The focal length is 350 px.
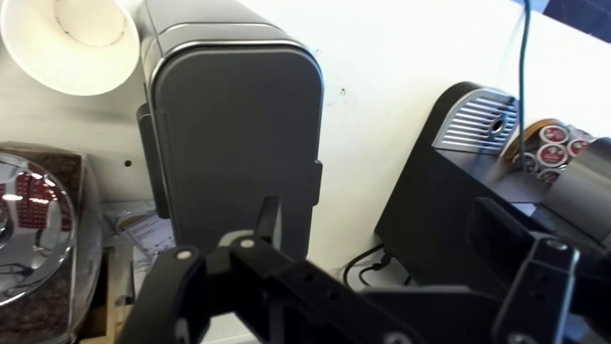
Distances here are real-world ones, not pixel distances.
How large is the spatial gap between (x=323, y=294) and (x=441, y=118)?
57.9cm

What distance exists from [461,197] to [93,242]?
0.511 meters

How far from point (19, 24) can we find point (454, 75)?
22.49 inches

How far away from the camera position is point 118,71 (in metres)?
0.331

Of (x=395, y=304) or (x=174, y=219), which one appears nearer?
(x=395, y=304)

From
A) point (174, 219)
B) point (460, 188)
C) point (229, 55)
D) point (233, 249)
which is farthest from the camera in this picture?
point (460, 188)

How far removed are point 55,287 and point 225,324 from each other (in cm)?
34.1

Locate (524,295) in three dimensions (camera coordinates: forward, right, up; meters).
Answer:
(0.084, 0.052, -0.029)

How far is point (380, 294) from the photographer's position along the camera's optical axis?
0.093 m

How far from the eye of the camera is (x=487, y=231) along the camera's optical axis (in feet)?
0.470

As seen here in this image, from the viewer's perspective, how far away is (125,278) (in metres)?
0.459

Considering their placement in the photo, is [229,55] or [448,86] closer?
[229,55]

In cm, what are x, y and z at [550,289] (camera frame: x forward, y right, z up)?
(8.7, 6.0, -2.9)

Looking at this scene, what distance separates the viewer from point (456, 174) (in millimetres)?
575

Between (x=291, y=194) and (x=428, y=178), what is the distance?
388 millimetres

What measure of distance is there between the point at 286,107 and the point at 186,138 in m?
0.076

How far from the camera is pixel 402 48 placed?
52.3 cm

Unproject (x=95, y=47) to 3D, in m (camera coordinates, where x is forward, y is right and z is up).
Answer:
(0.362, -0.220, 0.130)

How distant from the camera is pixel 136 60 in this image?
1.031 feet

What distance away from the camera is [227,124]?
25.4 cm

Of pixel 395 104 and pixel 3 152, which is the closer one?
pixel 3 152

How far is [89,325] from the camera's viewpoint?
39.4cm

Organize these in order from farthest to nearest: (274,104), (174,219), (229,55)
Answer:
(174,219) > (274,104) > (229,55)
